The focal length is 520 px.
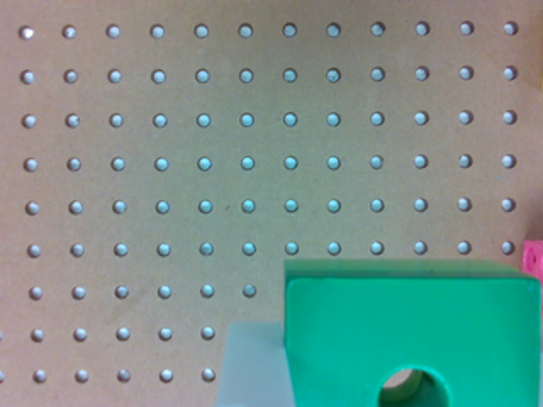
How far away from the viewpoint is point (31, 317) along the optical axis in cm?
30.9

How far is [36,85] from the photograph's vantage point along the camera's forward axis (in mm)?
302

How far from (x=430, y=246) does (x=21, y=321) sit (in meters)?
0.24

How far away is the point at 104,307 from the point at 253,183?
0.376 feet

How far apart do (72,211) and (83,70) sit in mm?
82

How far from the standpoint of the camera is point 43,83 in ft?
0.99

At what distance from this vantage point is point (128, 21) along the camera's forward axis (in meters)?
0.30

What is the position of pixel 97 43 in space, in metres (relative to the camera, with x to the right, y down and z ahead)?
(-0.100, -0.091, 0.301)

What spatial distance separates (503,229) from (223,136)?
172 millimetres

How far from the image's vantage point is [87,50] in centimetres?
30.1

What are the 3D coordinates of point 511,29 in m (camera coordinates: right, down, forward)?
(0.137, -0.099, 0.300)

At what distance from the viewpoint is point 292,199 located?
0.30m

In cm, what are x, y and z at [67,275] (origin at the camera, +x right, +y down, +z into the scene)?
(-12.1, 4.3, 30.8)

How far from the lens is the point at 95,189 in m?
0.30

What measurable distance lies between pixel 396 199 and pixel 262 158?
0.08 metres

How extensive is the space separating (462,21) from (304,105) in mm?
102

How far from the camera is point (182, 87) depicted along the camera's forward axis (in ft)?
0.99

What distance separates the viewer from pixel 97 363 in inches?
12.23
